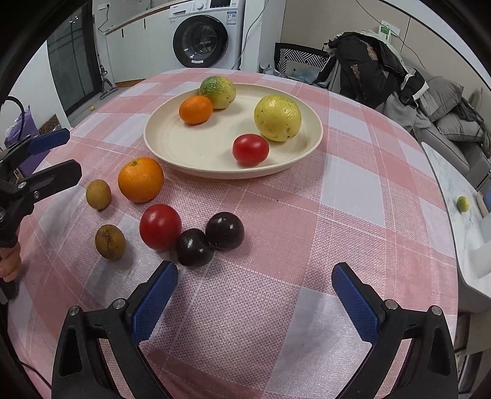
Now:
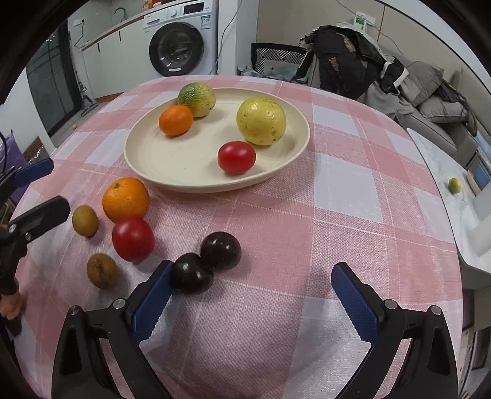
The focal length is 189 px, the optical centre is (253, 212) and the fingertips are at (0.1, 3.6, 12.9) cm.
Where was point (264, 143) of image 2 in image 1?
[278, 139]
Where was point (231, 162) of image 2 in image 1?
[245, 153]
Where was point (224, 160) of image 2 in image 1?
[238, 150]
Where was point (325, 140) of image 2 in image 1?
[338, 143]
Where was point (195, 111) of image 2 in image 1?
[215, 103]
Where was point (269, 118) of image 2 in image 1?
[285, 115]
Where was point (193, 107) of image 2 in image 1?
[213, 99]
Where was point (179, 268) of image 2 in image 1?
[184, 241]
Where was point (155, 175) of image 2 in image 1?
[171, 157]
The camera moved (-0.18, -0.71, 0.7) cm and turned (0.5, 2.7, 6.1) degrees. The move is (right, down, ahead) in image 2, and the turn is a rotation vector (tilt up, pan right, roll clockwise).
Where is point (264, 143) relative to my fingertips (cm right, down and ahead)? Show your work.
Match in image 1: (278, 139)
Lens distortion: small
Without the rotation = (278, 139) rotated by (-0.5, -2.7, -6.1) degrees = (261, 139)
Shift in y = 139 − 143 = -4 px, too small to triangulate
Depth by eye ≈ 16.6 cm
Right of the camera ≈ 1.1 cm
Down from the camera ≈ -6.3 cm
Offset = (right, down, depth) − fingertips = (1.1, -6.3, 16.6) − (0.1, 3.6, 12.9) = (1.0, -9.9, 3.7) cm
Between the fingers? no
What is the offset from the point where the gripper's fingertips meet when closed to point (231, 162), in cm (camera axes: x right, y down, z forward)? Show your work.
Match in image 1: (245, 153)
Lens distortion: small
Without the rotation = (245, 153) rotated by (-0.5, -2.7, -6.1) degrees = (230, 156)
Shift in y = 156 − 162 = -6 px, too small to triangulate
Depth by eye ≈ 14.1 cm
Right of the camera = (x − centre x) × depth / focal length = (231 − 253) × 14.1 / 189 = -1.6 cm
Down from the camera = (y − centre y) × depth / focal length = (162 − 212) × 14.1 / 189 = -3.7 cm
Offset = (right, down, depth) − fingertips = (-1.6, -3.7, 14.1) − (0.1, 3.6, 12.9) = (-1.7, -7.3, 1.2) cm
Between the fingers? no
